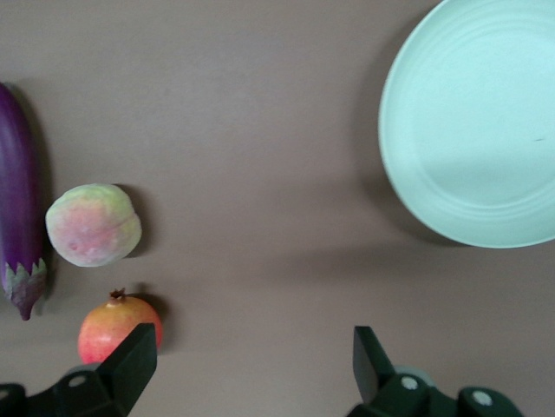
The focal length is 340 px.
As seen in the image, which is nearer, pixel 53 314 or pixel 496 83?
pixel 496 83

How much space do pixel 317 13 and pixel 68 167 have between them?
0.945 feet

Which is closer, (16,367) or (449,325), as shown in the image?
(449,325)

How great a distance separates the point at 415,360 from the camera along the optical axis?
1.188 ft

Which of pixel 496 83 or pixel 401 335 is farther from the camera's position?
pixel 401 335

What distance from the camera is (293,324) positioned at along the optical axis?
364mm

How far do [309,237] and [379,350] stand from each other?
218 mm

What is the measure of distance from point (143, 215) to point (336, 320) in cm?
23.1

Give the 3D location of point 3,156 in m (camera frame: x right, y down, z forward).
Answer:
(-0.258, -0.049, 0.310)

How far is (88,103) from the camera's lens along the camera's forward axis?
1.075ft

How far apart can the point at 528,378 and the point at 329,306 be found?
0.23 m

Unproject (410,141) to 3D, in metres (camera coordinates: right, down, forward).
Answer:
(0.119, -0.063, 0.305)

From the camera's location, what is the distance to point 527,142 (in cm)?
30.1

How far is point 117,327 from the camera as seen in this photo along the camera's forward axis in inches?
12.32

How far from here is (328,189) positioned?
32.9 cm

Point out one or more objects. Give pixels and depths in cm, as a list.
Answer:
- green plate (485, 130): 30.1 cm
- red-orange fruit (104, 328): 31.2 cm
- eggplant (20, 192): 32.0 cm

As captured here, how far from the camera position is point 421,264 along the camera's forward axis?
0.34 meters

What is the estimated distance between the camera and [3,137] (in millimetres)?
308
